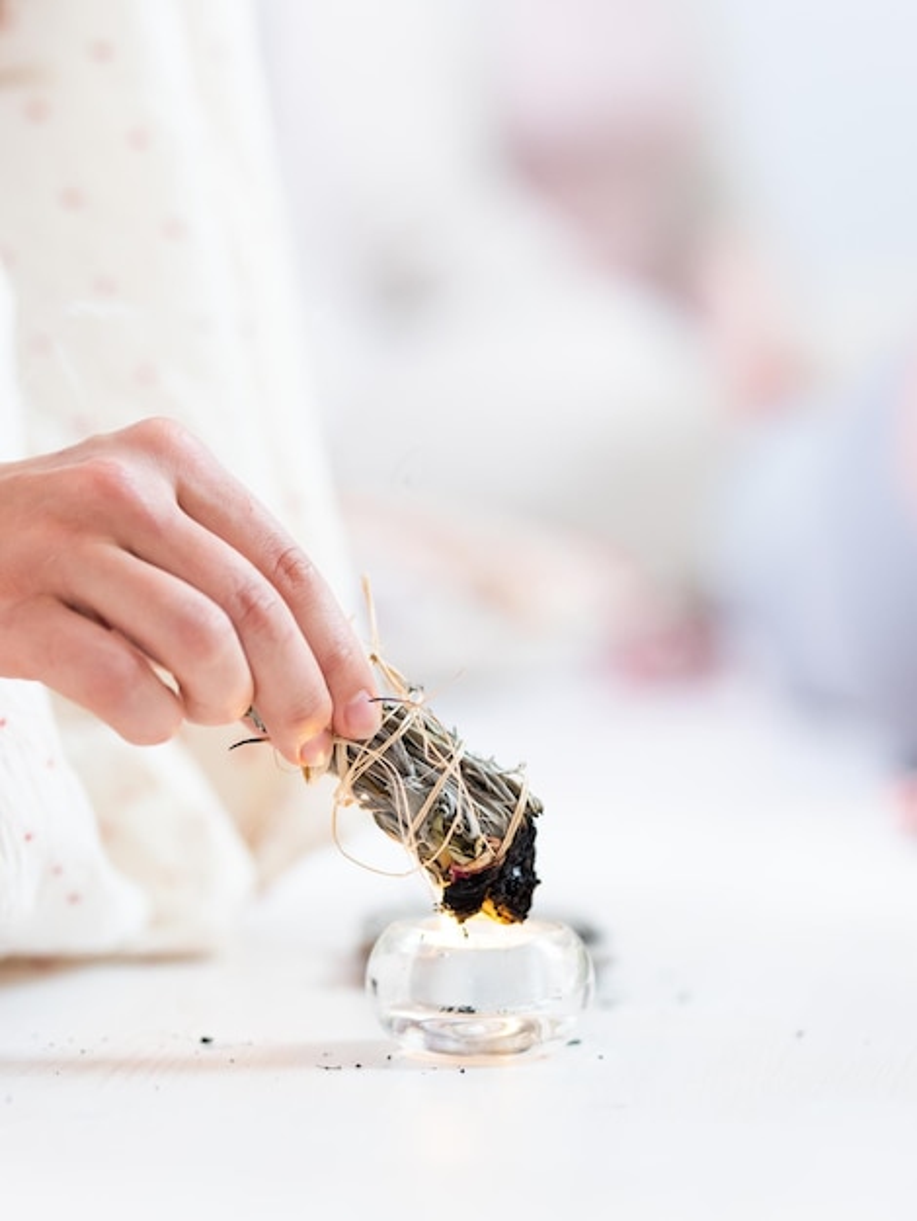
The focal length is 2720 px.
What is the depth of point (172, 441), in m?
0.748
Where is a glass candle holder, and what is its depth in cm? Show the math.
Position in the image: (478, 985)
Edges: (367, 984), (592, 985)
Span in pixels = sqrt((592 - 367)**2 + (985 - 984)**2) = 225 px
True span ~ 6.5 cm
Depth = focal length * true span / span in pixels = 2720 * 6.5 / 225 = 78.6 cm
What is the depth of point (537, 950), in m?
0.784
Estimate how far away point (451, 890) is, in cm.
79.1
